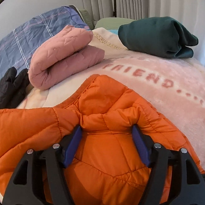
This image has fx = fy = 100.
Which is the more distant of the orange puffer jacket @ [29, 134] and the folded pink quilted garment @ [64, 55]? The folded pink quilted garment
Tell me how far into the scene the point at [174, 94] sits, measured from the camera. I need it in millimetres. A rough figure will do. 153 mm
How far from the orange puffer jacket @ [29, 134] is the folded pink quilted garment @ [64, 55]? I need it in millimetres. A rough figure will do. 205 mm
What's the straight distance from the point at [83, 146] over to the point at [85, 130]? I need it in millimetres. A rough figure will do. 22 mm
